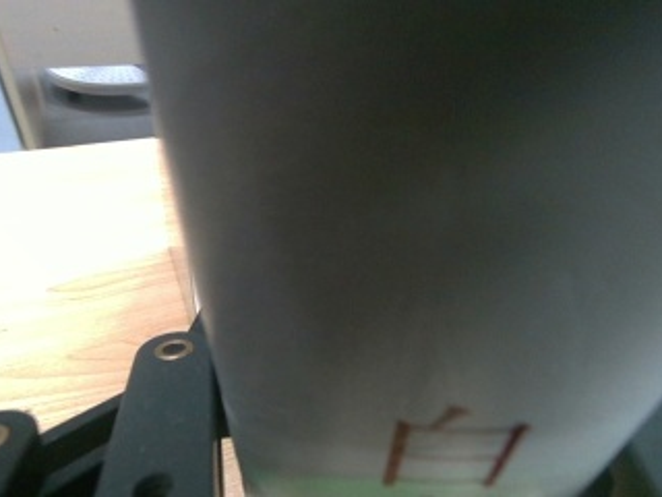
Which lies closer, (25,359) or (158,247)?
(25,359)

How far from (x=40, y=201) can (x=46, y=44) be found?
1.155 m

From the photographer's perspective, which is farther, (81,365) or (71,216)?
(71,216)

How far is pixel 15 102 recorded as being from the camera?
1.250 meters

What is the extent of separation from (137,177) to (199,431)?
0.345m

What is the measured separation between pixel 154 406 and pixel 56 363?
0.660 ft

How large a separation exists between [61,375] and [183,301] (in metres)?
0.074

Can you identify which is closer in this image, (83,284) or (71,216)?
(83,284)

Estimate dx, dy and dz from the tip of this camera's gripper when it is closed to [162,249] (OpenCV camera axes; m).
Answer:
(-0.121, -0.007, 0.187)

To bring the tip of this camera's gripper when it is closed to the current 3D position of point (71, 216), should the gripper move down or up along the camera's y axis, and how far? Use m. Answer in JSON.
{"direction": "up", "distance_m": 0.030}

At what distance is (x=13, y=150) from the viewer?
1296 mm

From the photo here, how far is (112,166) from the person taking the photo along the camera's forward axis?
37.1cm

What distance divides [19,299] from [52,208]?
0.302 ft

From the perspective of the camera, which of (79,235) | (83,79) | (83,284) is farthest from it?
(83,79)

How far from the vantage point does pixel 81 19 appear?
3.902 feet

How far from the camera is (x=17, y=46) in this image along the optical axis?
116.4 cm

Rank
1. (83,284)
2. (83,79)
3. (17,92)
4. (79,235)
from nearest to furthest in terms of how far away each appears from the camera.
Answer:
(83,284)
(79,235)
(17,92)
(83,79)

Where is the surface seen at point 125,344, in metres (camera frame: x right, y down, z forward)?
(-0.111, 0.052, 0.239)

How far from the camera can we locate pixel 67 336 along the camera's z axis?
0.782 feet

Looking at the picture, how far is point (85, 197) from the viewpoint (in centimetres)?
33.3

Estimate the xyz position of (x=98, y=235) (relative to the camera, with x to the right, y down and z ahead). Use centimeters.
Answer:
(-16.0, -0.9, 30.3)

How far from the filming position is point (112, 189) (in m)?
0.346

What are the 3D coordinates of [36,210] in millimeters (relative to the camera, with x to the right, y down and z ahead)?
(-212, -27, 314)

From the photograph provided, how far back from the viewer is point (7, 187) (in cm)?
33.0

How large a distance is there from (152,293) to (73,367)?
0.061 meters

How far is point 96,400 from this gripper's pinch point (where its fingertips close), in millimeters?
170
